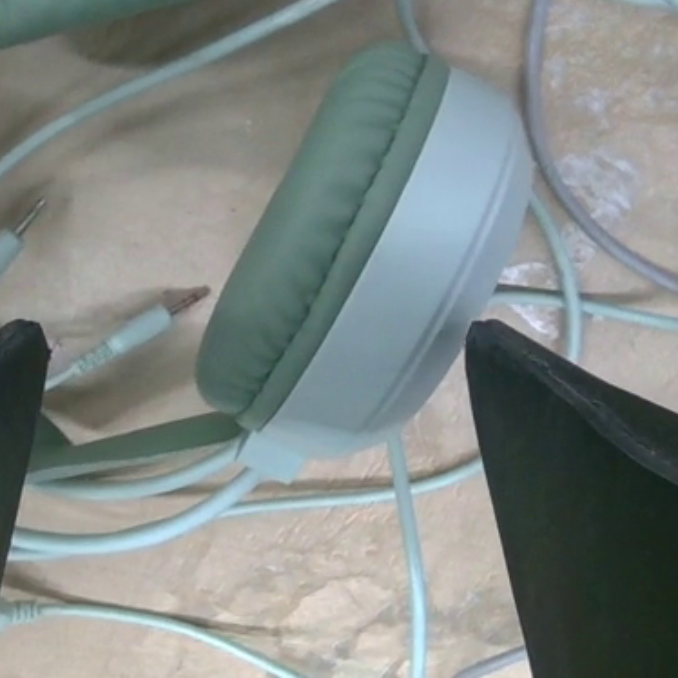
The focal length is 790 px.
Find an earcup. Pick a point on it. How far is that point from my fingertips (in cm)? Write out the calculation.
Where the fingertips would meet: at (254, 336), depth ~ 15.0 cm
Earcup: at (309, 247), depth ~ 15.0 cm
Forward = object depth - fingertip depth = 15.0 - 15.0 = 0.0 cm
Right of the fingertips ~ 1.0 cm
Down from the fingertips ~ -1.7 cm
Straight-line distance = sqrt(forward**2 + right**2 + down**2) = sqrt(0.0**2 + 1.0**2 + (-1.7)**2) = 2.0 cm
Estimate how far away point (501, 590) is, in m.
0.274
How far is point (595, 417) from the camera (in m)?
0.095
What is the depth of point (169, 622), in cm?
28.7
